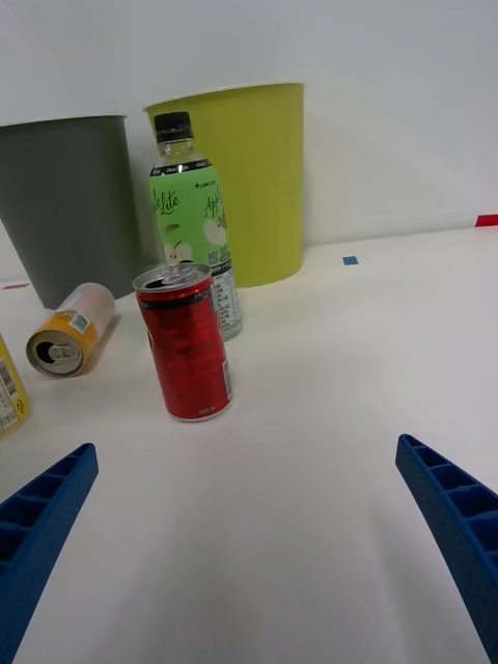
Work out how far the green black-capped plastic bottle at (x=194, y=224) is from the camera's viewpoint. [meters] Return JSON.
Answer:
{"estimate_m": 0.349}
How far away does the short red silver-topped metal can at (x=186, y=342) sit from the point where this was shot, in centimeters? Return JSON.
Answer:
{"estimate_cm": 26.6}
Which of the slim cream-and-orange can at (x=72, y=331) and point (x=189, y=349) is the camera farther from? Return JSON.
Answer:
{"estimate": "slim cream-and-orange can at (x=72, y=331)"}
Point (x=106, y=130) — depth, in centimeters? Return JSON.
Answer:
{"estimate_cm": 48.4}
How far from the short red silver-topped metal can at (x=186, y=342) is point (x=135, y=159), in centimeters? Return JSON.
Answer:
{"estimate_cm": 47.6}
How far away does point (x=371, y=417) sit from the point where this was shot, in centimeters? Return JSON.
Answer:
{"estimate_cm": 28.1}
